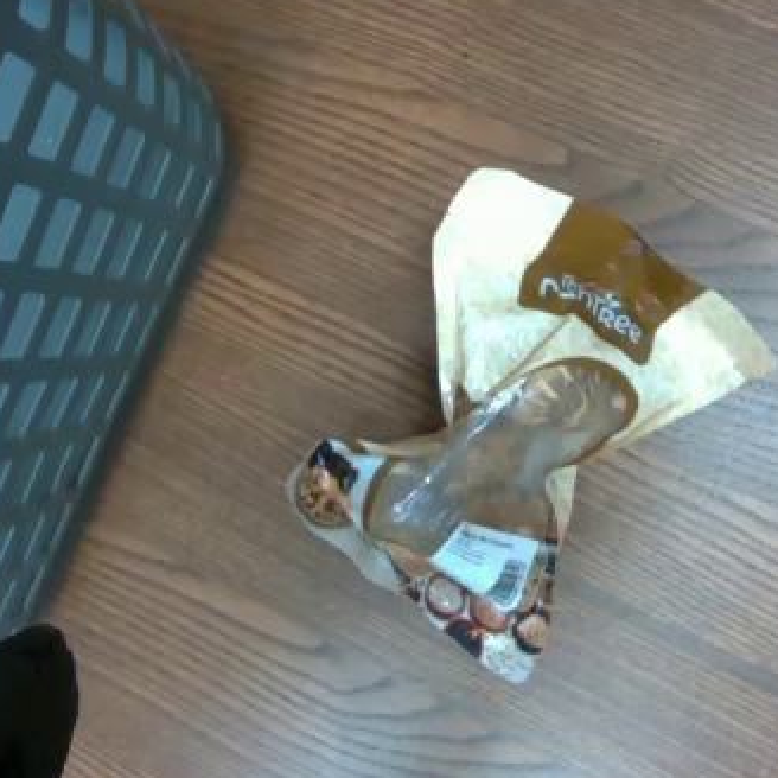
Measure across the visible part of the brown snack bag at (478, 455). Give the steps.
Physical span ≈ 19.2 cm
Edge pixels: (380, 583), (644, 242)
Apparent span = sqrt((644 - 380)^2 + (583 - 242)^2) = 431 px
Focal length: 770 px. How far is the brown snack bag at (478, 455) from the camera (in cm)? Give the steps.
Depth = focal length * physical span / apparent span = 770 * 19.2 / 431 = 34.3 cm
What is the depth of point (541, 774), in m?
0.395
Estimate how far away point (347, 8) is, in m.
0.400
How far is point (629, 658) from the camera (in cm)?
38.6
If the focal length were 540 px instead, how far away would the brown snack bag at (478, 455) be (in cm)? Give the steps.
Depth = focal length * physical span / apparent span = 540 * 19.2 / 431 = 24.1 cm
